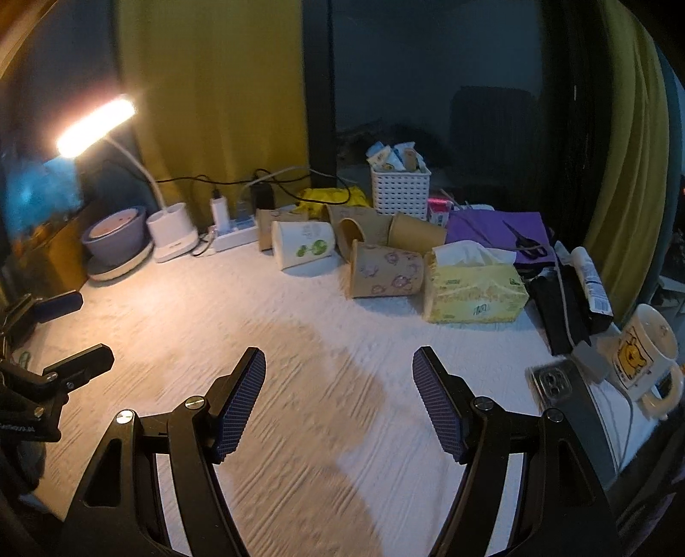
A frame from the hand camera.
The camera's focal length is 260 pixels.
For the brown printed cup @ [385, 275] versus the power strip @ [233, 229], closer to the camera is the brown printed cup.
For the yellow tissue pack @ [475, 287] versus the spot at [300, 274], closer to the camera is the yellow tissue pack @ [475, 287].
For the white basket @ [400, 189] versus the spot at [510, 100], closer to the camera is the white basket @ [400, 189].
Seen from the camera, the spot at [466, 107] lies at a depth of 54.5 cm.
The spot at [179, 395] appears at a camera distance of 22.0 cm.
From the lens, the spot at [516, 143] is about 65.8 cm away.
